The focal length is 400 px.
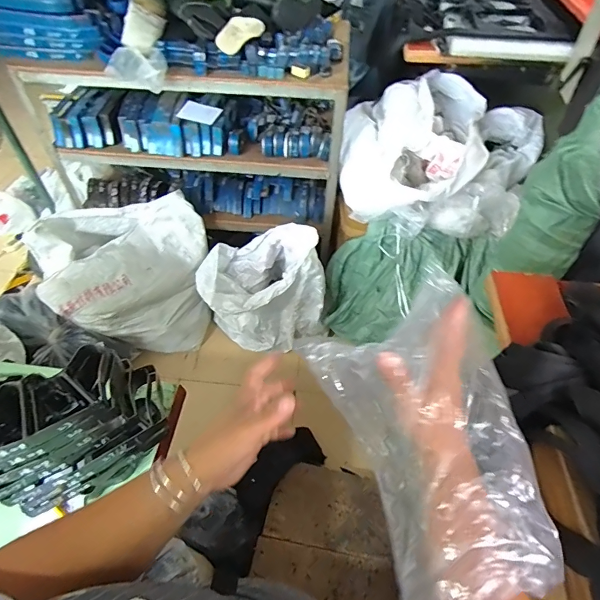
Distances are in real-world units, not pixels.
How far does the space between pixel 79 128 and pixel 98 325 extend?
0.689 m

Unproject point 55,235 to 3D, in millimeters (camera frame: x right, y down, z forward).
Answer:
(-863, -228, 1422)

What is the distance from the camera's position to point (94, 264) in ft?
4.668

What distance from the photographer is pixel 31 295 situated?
1451mm

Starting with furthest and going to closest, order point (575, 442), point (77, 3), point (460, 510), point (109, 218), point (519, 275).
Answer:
1. point (109, 218)
2. point (77, 3)
3. point (519, 275)
4. point (575, 442)
5. point (460, 510)

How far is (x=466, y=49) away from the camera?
54.91 inches

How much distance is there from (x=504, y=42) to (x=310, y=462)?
1.623 m

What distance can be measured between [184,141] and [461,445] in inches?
53.93

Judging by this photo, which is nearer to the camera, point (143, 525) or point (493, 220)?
point (143, 525)

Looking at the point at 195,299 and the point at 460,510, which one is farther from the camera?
the point at 195,299

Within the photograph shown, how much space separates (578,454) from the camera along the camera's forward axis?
0.489 metres

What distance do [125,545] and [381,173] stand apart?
1267 millimetres

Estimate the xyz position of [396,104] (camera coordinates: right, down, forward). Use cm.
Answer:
(35.5, -71.9, 148.3)

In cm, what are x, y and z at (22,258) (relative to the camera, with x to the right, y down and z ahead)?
(-127.9, -19.1, 185.8)

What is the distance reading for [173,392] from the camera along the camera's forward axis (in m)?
0.868

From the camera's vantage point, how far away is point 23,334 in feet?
4.718

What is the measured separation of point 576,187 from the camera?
29.46 inches

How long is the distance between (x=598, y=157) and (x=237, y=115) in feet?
4.119

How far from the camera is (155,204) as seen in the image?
1.520m

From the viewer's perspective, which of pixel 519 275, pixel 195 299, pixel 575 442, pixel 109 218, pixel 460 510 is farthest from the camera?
pixel 195 299

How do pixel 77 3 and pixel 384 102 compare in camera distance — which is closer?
pixel 77 3

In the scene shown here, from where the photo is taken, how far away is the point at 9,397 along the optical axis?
2.001 feet

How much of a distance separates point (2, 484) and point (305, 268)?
100.2 centimetres
